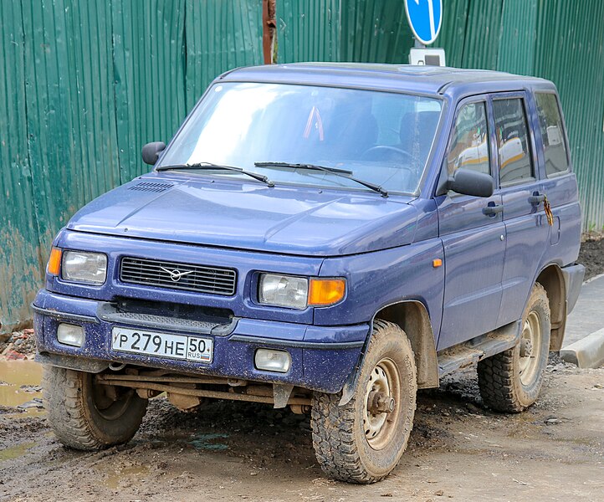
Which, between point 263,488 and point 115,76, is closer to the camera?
point 263,488

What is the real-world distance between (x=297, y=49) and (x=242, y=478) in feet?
19.9

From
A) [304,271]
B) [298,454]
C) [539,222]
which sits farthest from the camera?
[539,222]

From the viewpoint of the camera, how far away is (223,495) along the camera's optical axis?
16.0ft

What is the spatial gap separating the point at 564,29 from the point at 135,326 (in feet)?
36.7

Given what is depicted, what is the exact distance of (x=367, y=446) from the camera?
16.7ft

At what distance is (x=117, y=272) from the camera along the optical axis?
16.2ft

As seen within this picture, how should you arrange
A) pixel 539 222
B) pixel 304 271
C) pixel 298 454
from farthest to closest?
pixel 539 222
pixel 298 454
pixel 304 271

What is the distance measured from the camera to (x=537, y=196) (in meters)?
6.69

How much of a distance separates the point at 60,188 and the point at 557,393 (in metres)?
4.05

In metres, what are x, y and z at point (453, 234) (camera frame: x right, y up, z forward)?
(0.80, 0.09, 5.66)

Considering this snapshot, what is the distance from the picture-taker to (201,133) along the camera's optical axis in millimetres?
6059

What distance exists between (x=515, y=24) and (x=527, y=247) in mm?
7355

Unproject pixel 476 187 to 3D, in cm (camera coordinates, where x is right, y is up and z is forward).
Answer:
(89, 32, 550)

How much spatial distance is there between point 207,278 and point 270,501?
1.03m

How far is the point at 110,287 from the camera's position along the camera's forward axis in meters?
4.93

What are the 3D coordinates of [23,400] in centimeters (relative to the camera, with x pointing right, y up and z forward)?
(-174, -93, 675)

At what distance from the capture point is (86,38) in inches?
333

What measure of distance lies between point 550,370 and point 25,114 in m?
4.42

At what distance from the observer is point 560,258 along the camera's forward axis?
7.18m

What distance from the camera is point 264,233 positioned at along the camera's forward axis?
479cm

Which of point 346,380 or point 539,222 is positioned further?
point 539,222
